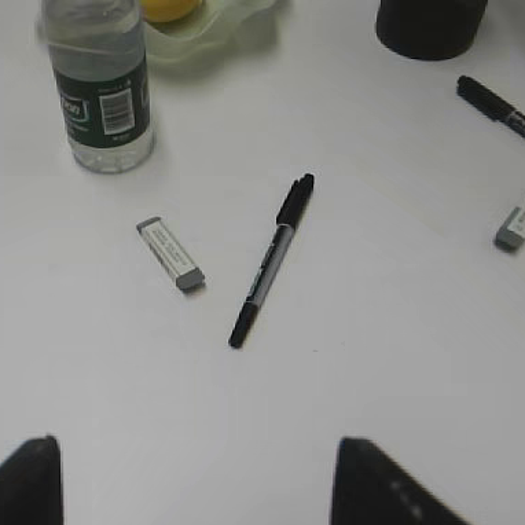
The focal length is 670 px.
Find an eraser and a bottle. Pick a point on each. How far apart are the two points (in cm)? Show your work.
Eraser: pixel (177, 264), depth ~ 40.9 cm
Bottle: pixel (95, 35), depth ~ 38.4 cm
Difference across the image ~ 13.6 cm
Depth difference = 40.9 - 38.4 = 2.5 cm
Straight-line distance = sqrt(difference across the image**2 + depth difference**2) = sqrt(13.6**2 + 2.5**2) = 13.8 cm
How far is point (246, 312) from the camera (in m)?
0.392
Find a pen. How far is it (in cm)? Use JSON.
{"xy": [300, 191], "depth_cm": 44.1}
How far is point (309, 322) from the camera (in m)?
0.395
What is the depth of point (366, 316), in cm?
39.6
